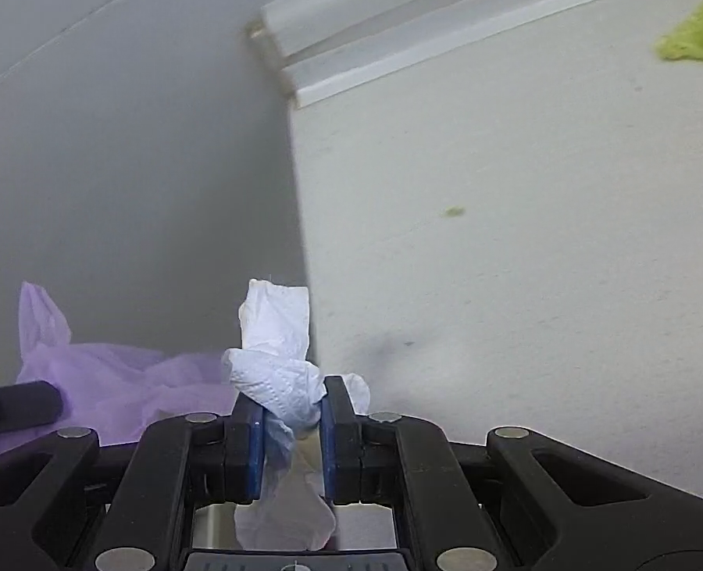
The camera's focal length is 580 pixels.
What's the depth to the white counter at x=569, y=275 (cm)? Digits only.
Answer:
20.8
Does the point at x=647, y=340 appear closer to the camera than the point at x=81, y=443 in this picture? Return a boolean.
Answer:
false
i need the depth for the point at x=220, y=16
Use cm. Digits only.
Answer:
30.5
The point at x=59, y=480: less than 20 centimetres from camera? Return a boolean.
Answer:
true
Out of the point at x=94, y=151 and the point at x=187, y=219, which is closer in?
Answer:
point at x=94, y=151
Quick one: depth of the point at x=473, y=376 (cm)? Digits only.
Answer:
20.0
